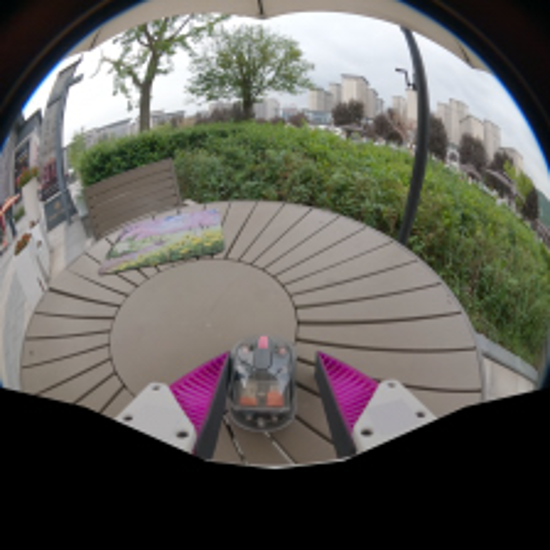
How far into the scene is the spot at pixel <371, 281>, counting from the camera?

Estimated at 314 mm.

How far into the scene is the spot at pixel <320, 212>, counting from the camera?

Estimated at 524 mm.

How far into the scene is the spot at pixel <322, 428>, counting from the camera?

Estimated at 154 mm.

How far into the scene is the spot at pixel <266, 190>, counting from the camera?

Estimated at 1981 mm.

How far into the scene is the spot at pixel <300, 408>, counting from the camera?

Estimated at 170 mm.

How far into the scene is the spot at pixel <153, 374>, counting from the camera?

Estimated at 186 mm.

